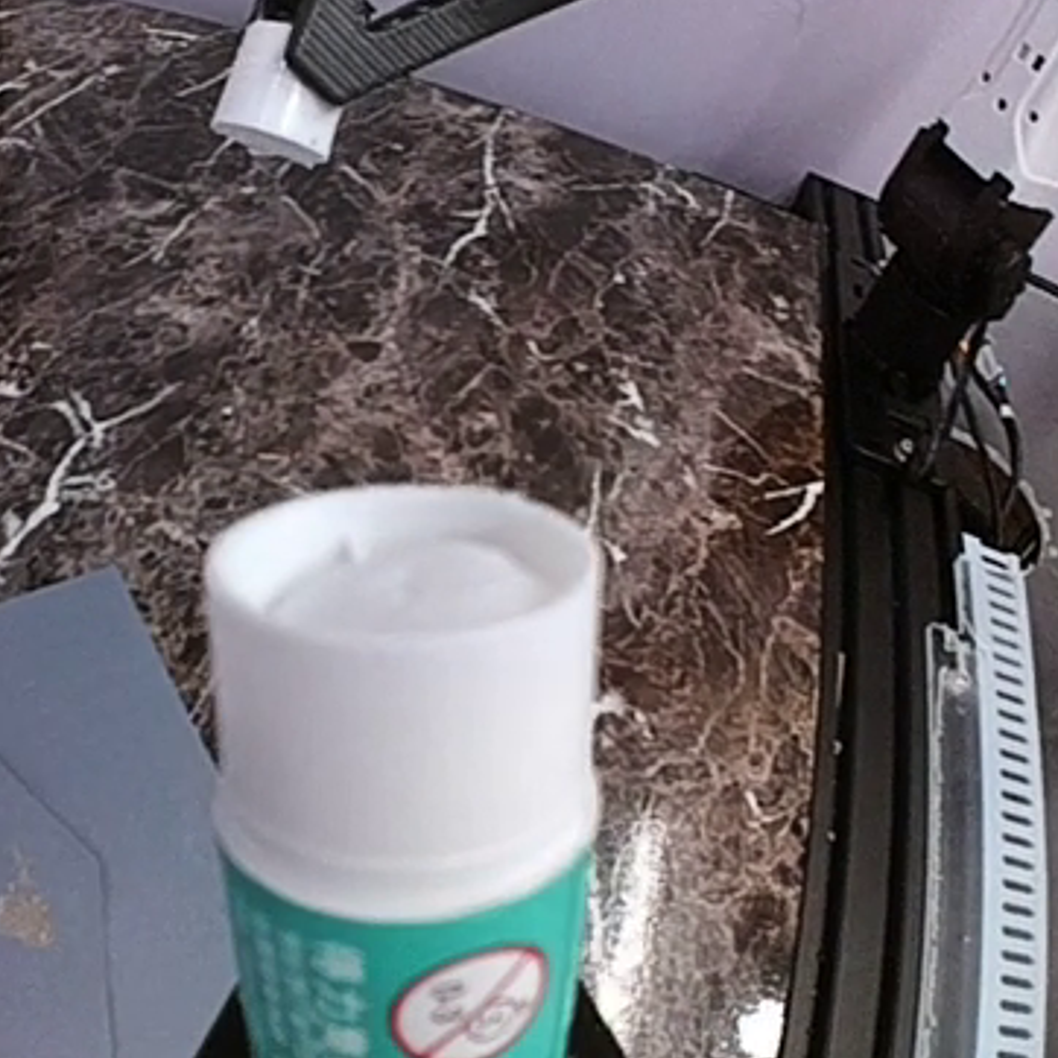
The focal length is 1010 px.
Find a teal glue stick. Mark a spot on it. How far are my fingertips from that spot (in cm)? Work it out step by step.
Where the fingertips would meet: pixel (408, 1009), depth ≈ 9.2 cm
Teal glue stick: pixel (404, 767), depth ≈ 4.7 cm
Ahead = object depth − fingertip depth = 4.7 − 9.2 = -4.5 cm
Right of the fingertips ≈ -0.1 cm
Down from the fingertips ≈ -4.0 cm
Total distance = √(ahead² + right² + down²) = √((-4.5)² + (-0.1)² + (-4.0)²) = 6.0 cm
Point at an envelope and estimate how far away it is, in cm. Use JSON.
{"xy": [48, 884], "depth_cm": 29.2}
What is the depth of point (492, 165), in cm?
61.3
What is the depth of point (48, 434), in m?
0.414
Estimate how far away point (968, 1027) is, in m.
0.301
